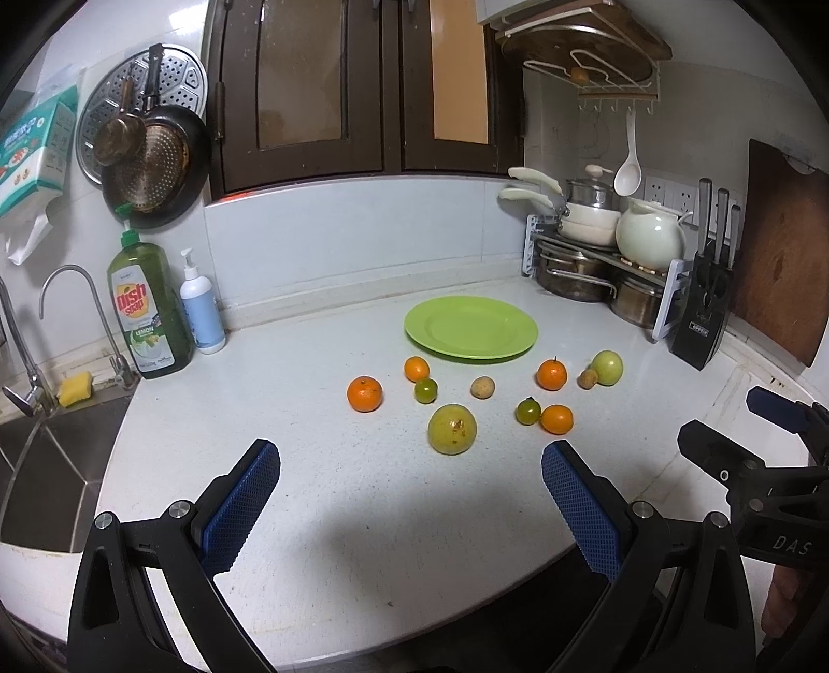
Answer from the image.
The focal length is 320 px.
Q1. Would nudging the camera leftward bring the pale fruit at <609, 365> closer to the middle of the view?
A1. no

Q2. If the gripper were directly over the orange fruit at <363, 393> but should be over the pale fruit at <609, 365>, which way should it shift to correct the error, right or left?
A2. right

